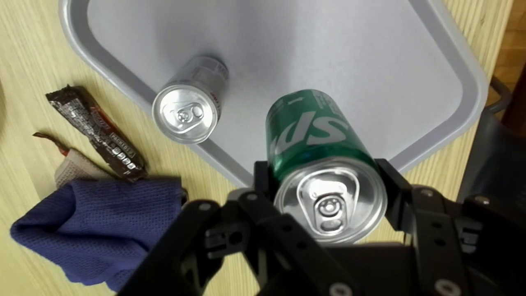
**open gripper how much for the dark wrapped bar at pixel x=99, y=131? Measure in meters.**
0.033

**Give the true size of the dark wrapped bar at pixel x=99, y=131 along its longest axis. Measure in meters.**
0.132

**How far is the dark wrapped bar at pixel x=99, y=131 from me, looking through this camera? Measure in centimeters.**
34.3

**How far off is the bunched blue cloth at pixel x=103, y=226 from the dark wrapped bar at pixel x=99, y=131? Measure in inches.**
4.6

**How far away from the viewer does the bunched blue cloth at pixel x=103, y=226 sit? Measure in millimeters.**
366

